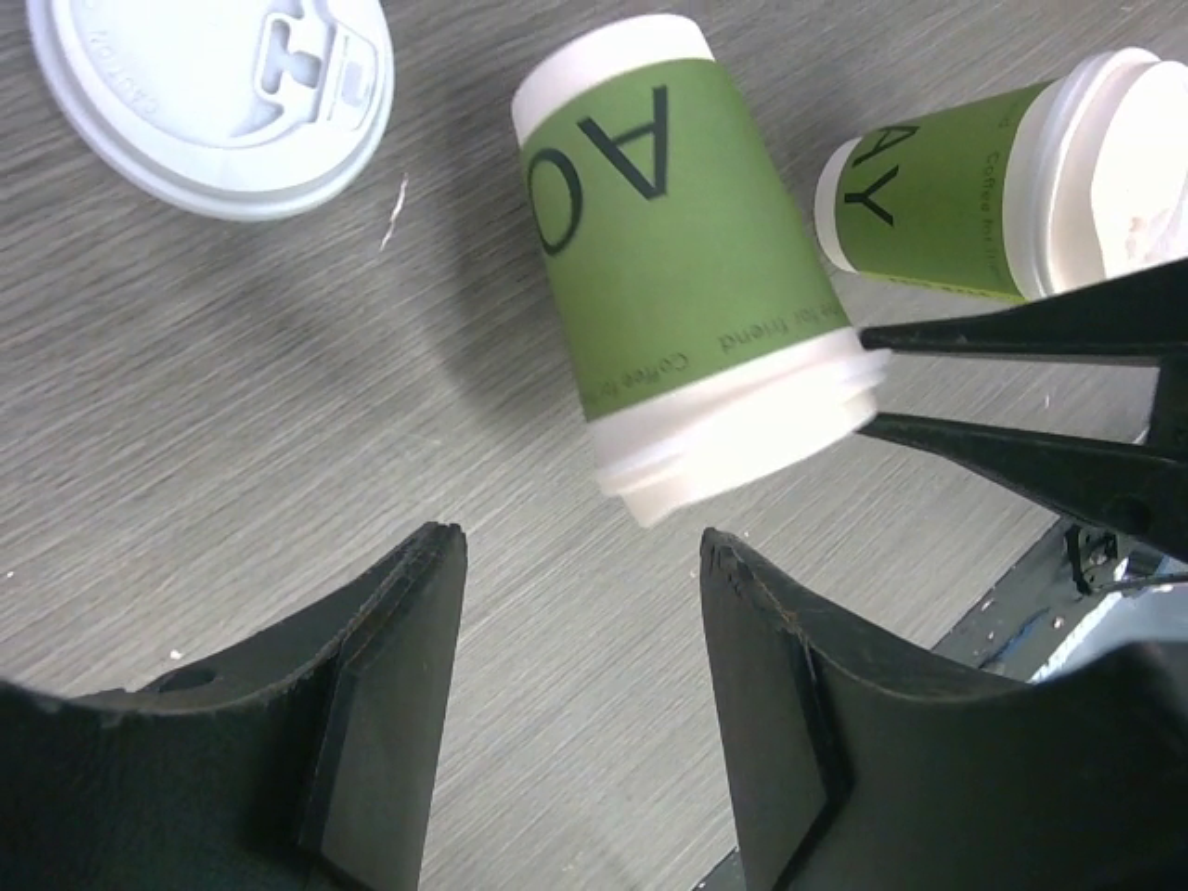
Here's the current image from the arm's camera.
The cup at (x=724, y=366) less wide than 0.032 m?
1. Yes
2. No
2.
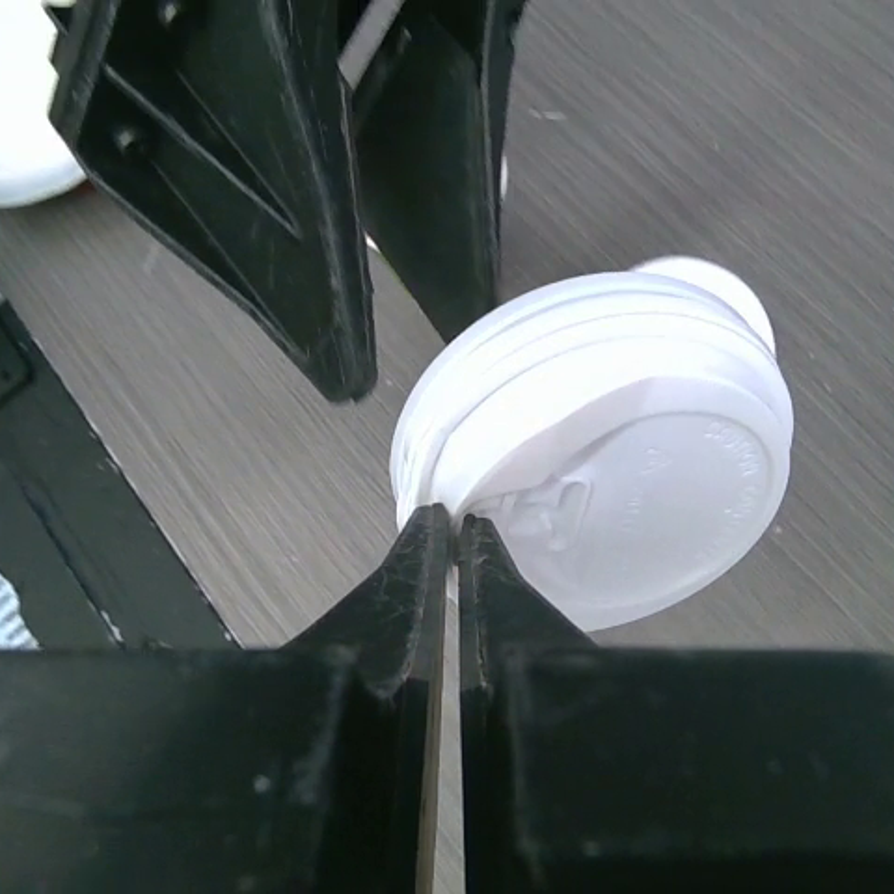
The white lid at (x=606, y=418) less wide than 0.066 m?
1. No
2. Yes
1.
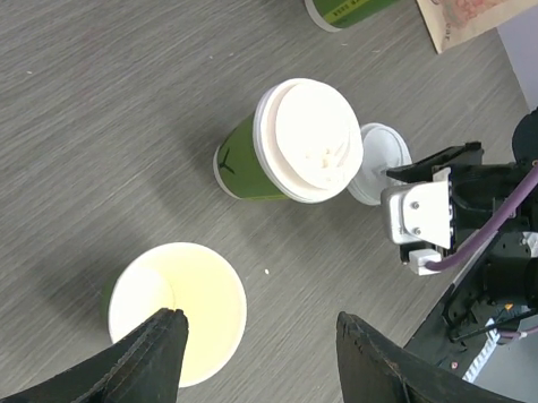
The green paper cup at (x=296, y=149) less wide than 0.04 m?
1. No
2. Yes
1.
